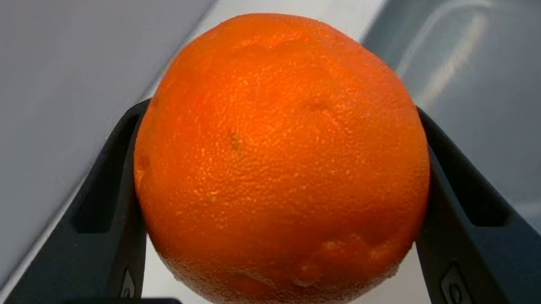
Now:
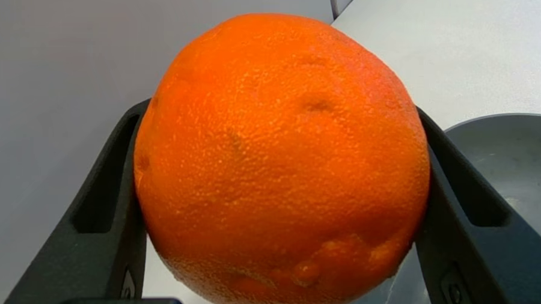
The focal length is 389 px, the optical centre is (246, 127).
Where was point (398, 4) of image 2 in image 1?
out of view
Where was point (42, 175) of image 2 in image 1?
[105, 1]
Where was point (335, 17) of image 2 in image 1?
out of view
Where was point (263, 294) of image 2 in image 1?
on the gripper
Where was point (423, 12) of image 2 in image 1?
out of view
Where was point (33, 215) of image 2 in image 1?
[102, 36]
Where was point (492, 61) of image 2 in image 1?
out of view
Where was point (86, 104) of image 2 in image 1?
out of view
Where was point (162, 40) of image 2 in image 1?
out of view
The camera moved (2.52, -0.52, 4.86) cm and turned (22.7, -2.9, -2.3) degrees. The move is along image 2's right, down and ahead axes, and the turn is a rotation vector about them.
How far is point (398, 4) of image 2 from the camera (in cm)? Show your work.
Same point in image 1: out of view, so can't triangulate
Estimated depth ≈ 26.0 cm
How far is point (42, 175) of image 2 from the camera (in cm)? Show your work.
Same point in image 1: (105, 1)
Lens distortion: small
Without the rotation = (105, 1) rotated by (-22.7, 2.9, 2.3) degrees = (135, 155)
Parallax in x = 135 - 42 = 93 px
Pixels from centre = 135 - 246 = -111 px
Depth = (focal length × move right - pixels from centre × move ahead) / parallax = (389 × 2.52 - (-111) × 4.86) / 93 = (980.28 - (-539.46)) / 93 = 1519.74 / 93 = 16.3 cm
